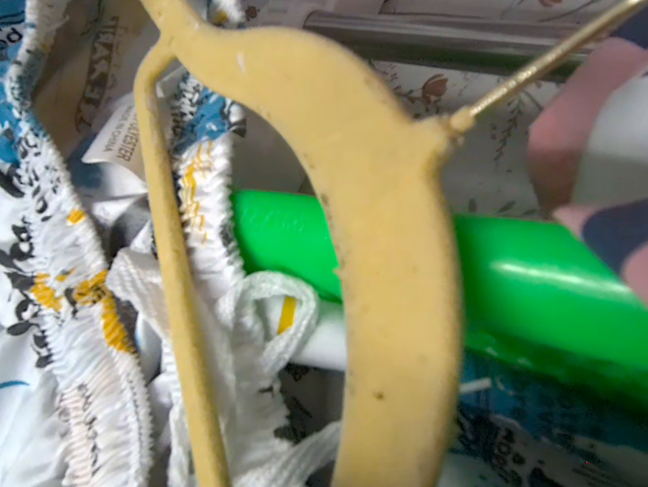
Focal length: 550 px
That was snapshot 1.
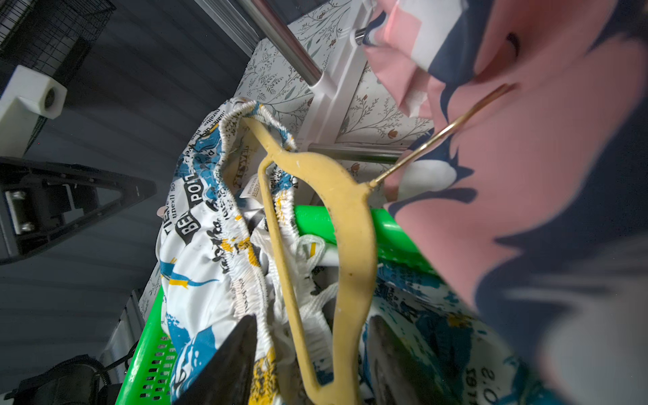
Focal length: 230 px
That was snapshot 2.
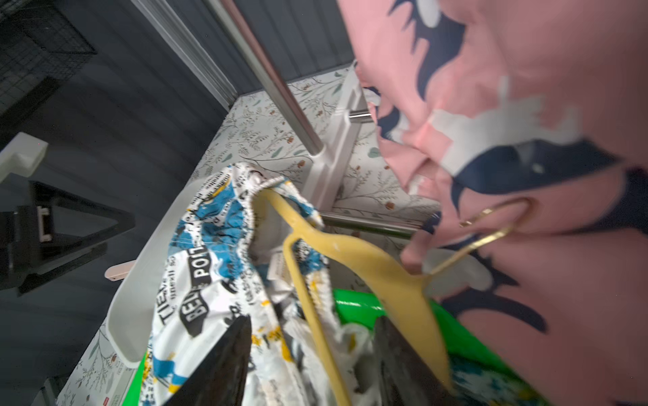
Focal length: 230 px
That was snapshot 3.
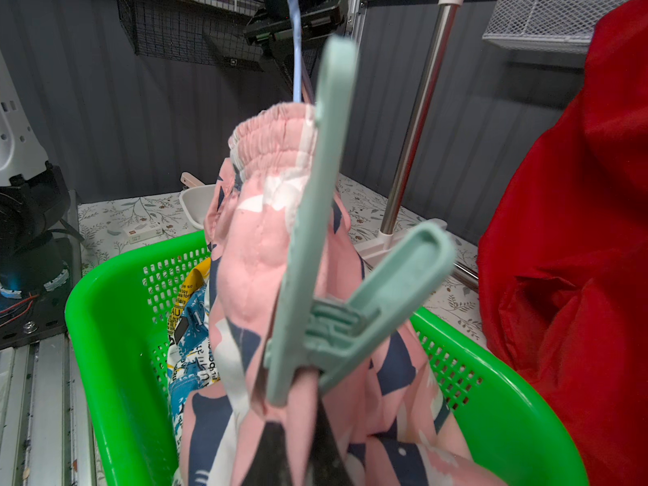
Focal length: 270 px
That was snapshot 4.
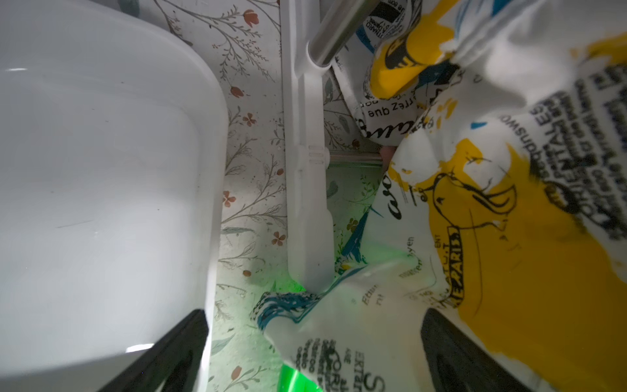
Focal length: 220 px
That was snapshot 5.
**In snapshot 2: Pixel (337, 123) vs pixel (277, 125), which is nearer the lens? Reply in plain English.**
It looks like pixel (277, 125) is nearer.

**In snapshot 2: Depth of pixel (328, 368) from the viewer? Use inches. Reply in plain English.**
Roughly 4.7 inches from the viewpoint.

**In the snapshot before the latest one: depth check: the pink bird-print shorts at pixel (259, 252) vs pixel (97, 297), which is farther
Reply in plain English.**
Pixel (97, 297) is more distant.

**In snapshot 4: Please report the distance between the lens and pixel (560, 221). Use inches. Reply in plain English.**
I'd estimate 14.8 inches.

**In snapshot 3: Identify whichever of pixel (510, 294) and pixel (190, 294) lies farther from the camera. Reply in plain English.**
Pixel (190, 294) is the more distant one.

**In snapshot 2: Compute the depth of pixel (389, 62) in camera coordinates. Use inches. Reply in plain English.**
Approximately 7.0 inches.

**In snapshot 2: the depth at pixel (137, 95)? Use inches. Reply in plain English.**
Pixel (137, 95) sits about 20.9 inches away.

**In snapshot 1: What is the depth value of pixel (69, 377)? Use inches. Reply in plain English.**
Looks like 5.4 inches.

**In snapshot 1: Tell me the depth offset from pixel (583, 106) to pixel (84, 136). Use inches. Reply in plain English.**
Pixel (84, 136) sits 1.1 inches further back.

